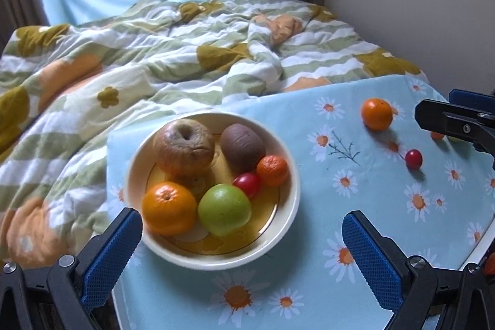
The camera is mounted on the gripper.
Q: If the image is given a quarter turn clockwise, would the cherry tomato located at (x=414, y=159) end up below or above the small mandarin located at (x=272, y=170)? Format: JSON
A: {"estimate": "below"}
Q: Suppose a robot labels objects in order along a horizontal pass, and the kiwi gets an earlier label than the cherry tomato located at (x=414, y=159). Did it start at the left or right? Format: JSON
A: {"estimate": "left"}
